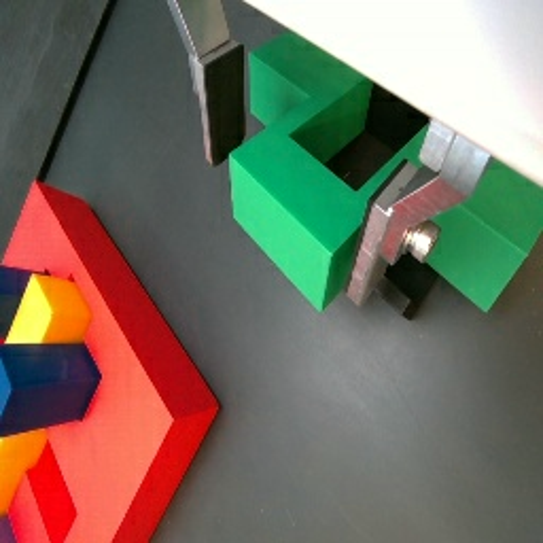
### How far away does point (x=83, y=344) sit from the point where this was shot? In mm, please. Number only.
246

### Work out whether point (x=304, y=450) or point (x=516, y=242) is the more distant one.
point (x=304, y=450)

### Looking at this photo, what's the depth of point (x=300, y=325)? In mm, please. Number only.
226

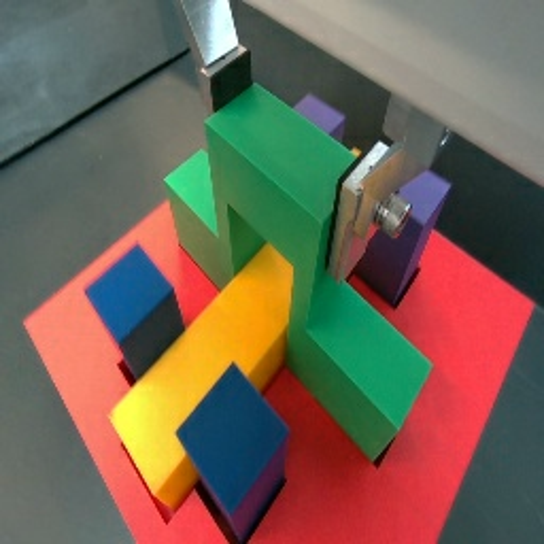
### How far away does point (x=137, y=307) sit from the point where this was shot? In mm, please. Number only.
146

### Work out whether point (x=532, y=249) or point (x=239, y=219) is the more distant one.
point (x=532, y=249)

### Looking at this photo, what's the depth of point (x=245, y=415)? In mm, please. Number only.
123

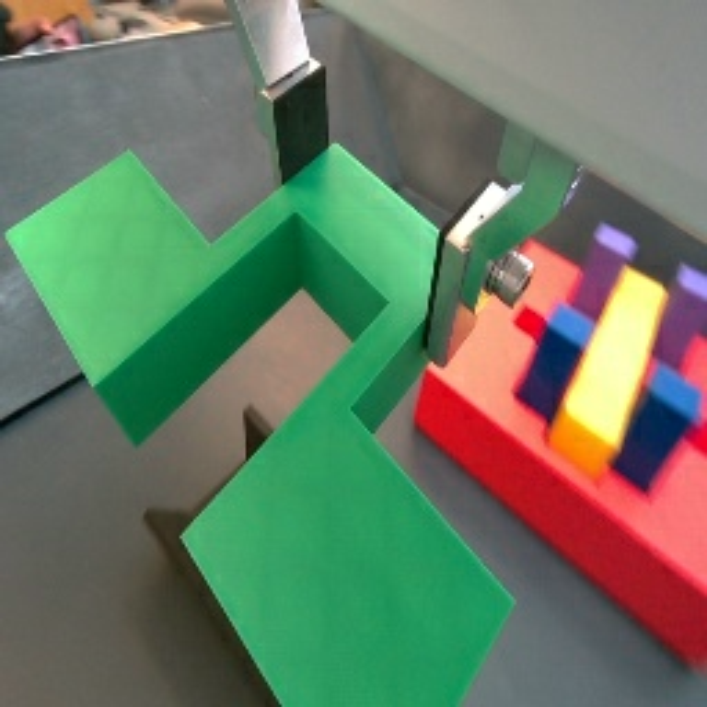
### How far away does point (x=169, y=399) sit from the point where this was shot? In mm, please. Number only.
152

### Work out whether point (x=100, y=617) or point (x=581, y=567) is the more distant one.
point (x=581, y=567)

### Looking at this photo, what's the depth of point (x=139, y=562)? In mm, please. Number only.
284

